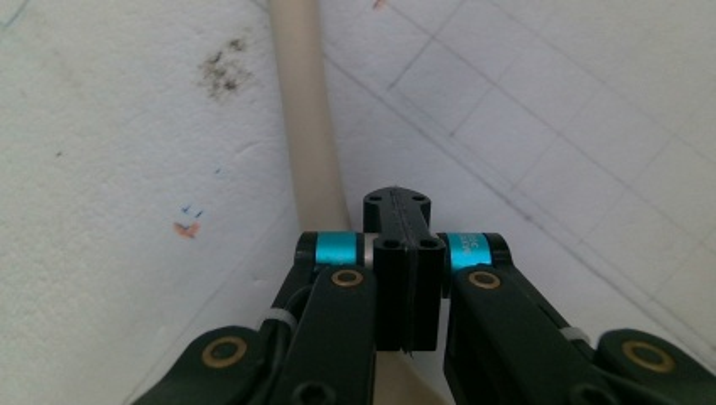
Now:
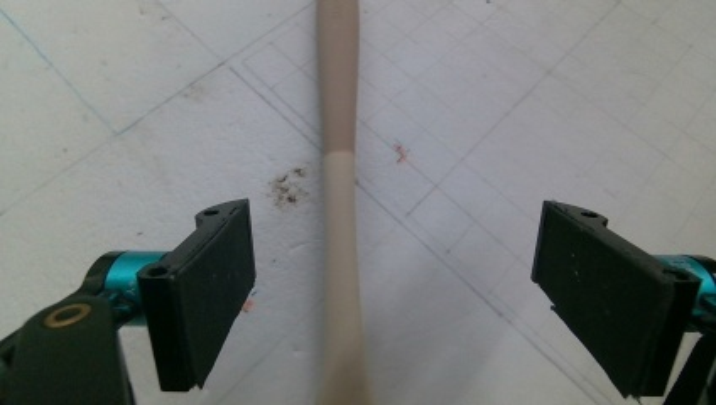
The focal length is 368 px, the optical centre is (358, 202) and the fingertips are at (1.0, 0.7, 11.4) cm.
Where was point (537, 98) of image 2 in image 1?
out of view
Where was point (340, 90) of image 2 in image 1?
out of view
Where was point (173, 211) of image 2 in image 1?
[90, 121]
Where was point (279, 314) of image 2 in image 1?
[231, 238]
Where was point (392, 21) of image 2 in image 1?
out of view
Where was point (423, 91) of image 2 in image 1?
out of view
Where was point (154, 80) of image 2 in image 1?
out of view
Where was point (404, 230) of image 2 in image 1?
[387, 110]
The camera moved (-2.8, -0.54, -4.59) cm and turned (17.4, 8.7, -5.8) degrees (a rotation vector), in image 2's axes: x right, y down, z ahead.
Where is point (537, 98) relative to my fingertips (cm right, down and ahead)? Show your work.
Same point in image 1: out of view, so can't triangulate
Depth by eye: about 19.3 cm
Right of the camera = (x - centre x) * depth / focal length = (537 - 358) * 19.3 / 368 = 9.4 cm
Down from the camera = (y - centre y) * depth / focal length = (98 - 202) * 19.3 / 368 = -5.5 cm
From the fingertips = (right, down, depth) - fingertips = (9.4, -5.5, 19.3) - (1.0, 0.7, 11.4) = (8.4, -6.2, 7.9) cm
Between the fingers? no
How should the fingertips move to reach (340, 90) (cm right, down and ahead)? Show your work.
Same point in image 1: out of view, so can't triangulate
Depth by eye: about 18.8 cm
Right of the camera = (x - centre x) * depth / focal length = (340 - 358) * 18.8 / 368 = -0.9 cm
Down from the camera = (y - centre y) * depth / focal length = (90 - 202) * 18.8 / 368 = -5.7 cm
From the fingertips = (right, down, depth) - fingertips = (-0.9, -5.7, 18.8) - (1.0, 0.7, 11.4) = (-1.9, -6.4, 7.4) cm
Between the fingers? no
